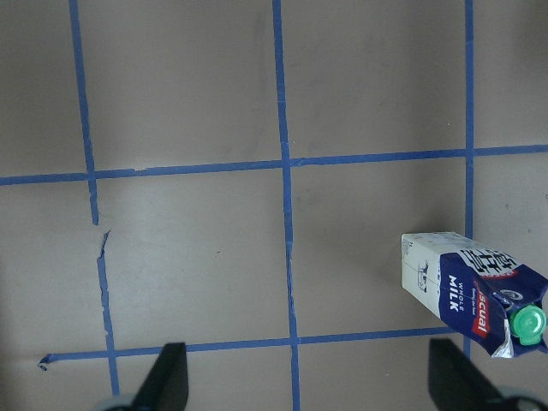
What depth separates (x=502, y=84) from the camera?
0.500 meters

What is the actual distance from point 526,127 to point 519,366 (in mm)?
329

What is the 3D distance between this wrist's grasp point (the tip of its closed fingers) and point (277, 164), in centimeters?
36.2

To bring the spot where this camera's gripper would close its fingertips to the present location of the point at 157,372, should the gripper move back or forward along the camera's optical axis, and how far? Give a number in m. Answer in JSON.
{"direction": "back", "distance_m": 0.038}

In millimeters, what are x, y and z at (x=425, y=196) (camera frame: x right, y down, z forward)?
(195, -12, 517)

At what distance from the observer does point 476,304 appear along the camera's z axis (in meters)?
0.372

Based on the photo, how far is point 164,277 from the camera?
520 mm

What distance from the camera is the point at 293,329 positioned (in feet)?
1.755

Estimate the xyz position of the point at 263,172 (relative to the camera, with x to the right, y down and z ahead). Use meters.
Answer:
(-0.016, -0.042, 0.505)

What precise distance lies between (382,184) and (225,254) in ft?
0.728

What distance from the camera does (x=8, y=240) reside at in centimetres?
50.6

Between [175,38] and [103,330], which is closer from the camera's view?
[175,38]

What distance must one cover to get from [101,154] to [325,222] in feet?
0.968

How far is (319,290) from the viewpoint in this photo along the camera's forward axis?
0.529m

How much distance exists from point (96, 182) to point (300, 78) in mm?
287

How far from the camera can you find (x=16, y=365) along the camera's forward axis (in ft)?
1.737

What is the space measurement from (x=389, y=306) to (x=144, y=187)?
1.173 ft

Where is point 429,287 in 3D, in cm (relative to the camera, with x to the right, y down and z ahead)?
(17.0, 9.1, 44.2)

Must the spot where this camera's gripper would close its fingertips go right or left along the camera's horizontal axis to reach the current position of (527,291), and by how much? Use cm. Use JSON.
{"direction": "right", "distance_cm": 21.0}

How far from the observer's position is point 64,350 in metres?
0.529

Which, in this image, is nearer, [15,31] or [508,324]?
[508,324]

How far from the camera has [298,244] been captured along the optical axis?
0.520 meters

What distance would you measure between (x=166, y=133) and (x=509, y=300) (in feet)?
1.331

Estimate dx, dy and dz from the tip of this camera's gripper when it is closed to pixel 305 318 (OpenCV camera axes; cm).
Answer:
(2.8, 9.3, 37.3)
